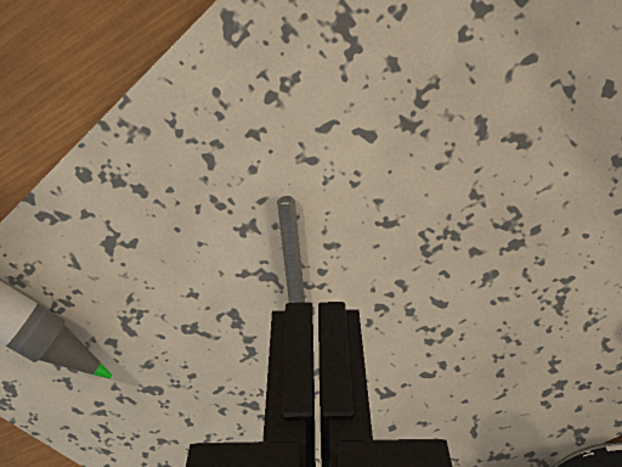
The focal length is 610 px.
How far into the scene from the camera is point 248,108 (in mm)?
186

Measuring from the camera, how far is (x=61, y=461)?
284mm

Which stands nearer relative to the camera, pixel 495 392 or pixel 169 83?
pixel 169 83

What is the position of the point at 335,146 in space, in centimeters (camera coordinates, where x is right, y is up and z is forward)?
(0.8, 2.7, 19.2)

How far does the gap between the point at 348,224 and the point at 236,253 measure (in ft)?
0.135

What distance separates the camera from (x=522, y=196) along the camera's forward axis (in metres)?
0.199

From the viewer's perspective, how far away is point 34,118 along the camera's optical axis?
19.3cm

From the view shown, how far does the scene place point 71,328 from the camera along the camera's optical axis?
236 mm

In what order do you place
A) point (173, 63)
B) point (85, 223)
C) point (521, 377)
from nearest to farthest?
point (173, 63) < point (85, 223) < point (521, 377)

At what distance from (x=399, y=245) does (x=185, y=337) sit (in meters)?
0.091

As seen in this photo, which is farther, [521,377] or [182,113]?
[521,377]

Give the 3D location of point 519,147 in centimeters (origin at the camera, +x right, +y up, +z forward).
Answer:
(6.5, 2.7, 19.0)

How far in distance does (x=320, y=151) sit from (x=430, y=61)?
0.043m

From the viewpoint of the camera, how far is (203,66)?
7.07 inches

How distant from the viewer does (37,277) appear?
0.224m

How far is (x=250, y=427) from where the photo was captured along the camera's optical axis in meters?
0.263

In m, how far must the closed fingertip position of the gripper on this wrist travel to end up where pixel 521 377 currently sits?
0.144

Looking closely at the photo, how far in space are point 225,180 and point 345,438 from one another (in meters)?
0.119

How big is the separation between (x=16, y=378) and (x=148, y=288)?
0.079 meters

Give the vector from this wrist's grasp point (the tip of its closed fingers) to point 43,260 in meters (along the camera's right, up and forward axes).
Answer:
(-0.098, 0.013, 0.090)

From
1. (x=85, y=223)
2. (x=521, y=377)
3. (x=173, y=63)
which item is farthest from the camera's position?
(x=521, y=377)

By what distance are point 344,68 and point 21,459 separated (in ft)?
0.775

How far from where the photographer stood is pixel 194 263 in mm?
218

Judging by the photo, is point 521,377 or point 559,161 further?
point 521,377

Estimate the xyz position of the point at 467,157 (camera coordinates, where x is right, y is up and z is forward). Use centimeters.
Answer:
(4.9, 2.4, 19.2)

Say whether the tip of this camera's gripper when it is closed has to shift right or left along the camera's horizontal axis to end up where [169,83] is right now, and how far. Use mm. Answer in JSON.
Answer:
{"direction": "left", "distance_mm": 44}

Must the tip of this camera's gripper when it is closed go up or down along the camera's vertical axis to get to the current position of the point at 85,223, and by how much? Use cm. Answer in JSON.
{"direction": "up", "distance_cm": 2.7}
